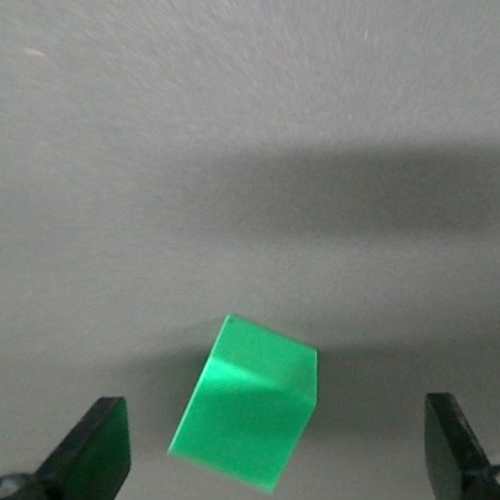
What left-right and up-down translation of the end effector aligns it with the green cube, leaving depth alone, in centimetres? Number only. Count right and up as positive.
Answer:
[-1.1, +0.9]
